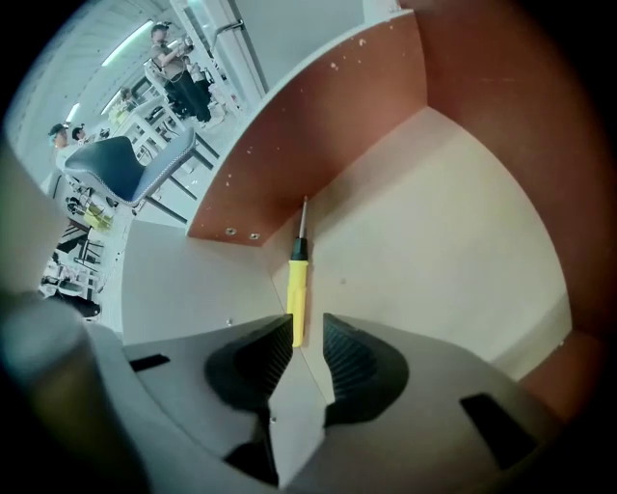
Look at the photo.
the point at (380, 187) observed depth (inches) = 4.8
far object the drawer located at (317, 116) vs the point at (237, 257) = point at (237, 257)
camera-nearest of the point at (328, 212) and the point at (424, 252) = point at (424, 252)
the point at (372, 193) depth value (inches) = 4.9
